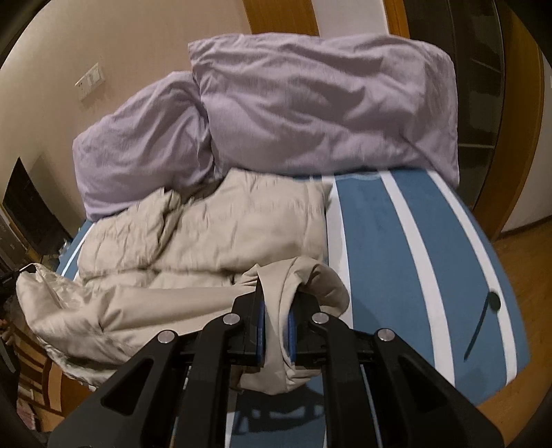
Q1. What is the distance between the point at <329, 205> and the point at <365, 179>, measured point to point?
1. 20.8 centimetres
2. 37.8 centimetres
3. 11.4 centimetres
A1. 3

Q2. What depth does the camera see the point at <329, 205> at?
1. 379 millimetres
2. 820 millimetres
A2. 1

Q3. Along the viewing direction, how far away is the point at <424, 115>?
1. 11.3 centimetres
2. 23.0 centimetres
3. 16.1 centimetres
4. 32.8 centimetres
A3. 4

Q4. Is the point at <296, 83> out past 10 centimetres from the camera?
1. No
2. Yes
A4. 2

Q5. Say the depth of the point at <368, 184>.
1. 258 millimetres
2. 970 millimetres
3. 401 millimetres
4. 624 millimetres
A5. 3

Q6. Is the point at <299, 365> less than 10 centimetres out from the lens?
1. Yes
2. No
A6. 1

